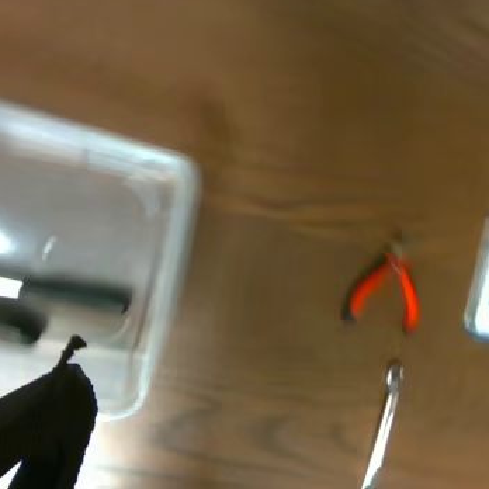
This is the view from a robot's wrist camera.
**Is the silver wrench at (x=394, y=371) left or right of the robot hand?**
right

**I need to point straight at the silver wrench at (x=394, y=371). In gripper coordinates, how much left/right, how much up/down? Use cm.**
8.9 cm to the right, 26.1 cm down

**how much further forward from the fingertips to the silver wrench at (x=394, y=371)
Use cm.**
30.7 cm

